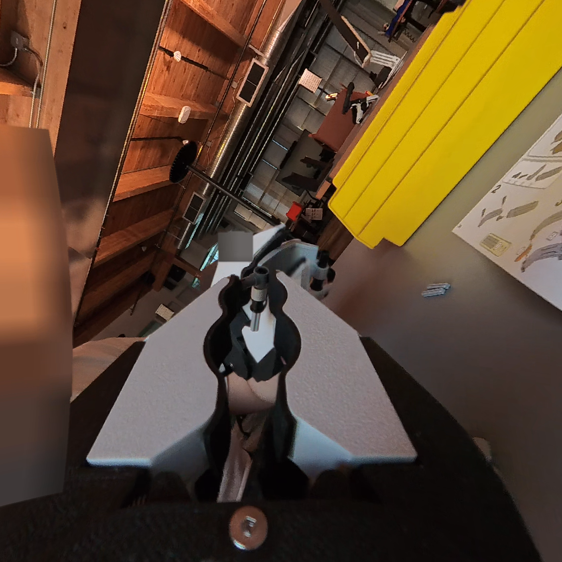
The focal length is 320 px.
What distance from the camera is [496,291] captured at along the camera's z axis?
8.14 inches

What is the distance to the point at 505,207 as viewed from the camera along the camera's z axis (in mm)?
250

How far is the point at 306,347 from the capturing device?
9.1 centimetres

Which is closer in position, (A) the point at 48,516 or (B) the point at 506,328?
(A) the point at 48,516

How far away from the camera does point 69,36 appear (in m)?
2.504

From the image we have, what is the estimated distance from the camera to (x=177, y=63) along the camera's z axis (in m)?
4.899

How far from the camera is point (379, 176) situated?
1.185ft

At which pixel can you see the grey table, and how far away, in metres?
[474,376], 0.179 metres

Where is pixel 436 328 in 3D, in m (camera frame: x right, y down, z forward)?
(0.108, 0.035, 0.237)

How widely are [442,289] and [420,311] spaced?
2.6 cm

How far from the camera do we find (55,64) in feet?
8.502

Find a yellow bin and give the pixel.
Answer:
(474, 84)

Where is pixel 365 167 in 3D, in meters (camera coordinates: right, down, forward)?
(0.086, -0.117, 0.357)

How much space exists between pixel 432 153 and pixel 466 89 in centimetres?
5.5

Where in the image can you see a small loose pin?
[436, 290]

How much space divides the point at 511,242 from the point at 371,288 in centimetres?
20.2

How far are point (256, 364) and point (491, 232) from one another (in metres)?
0.191

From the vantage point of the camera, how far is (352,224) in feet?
1.258
